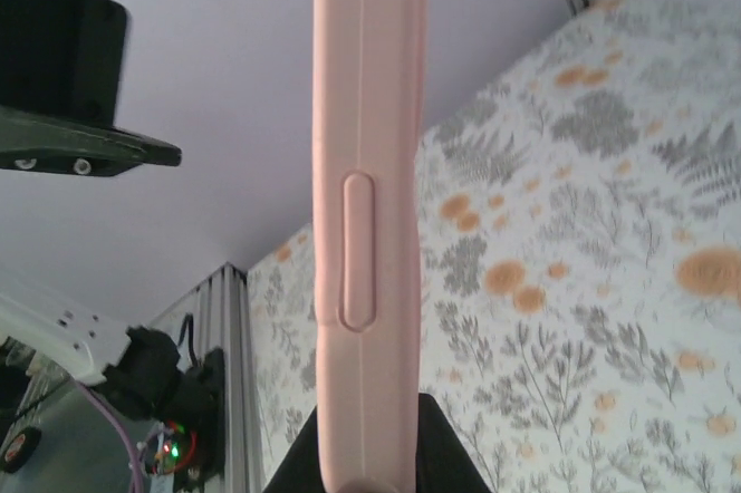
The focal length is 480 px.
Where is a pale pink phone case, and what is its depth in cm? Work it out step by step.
Pixel: (368, 13)
Edge pixels: (316, 249), (419, 251)
Size in pixels = sqrt((419 - 316)^2 + (251 - 249)^2) = 103 px
True size: about 1.2 cm
Distance from the camera = focal length * true size / size in pixels = 480 * 1.2 / 103 = 5.6 cm
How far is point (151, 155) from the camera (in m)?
0.147
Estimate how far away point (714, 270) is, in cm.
36.2
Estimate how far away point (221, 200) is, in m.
0.795
